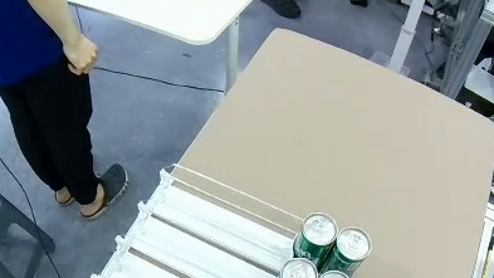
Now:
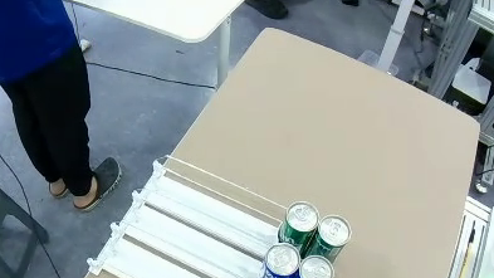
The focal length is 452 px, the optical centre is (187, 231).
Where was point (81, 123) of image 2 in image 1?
[83, 130]
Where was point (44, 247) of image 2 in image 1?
[50, 256]
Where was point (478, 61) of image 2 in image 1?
[490, 60]
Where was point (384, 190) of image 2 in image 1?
[402, 198]
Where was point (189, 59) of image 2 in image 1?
[196, 62]
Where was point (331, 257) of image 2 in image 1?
[349, 271]
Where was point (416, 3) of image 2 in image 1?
[426, 2]
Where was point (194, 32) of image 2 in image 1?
[200, 34]
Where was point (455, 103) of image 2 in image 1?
[468, 104]
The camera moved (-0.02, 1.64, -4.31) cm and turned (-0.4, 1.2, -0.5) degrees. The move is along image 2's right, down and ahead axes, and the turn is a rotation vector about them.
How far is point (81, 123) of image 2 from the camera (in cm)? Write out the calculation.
Match in image 1: (83, 130)
Lens distortion: too large to triangulate
Depth ~ 139.8 cm
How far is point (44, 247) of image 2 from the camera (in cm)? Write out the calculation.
Match in image 1: (50, 256)
Lens distortion: too large to triangulate
Depth ~ 178.7 cm
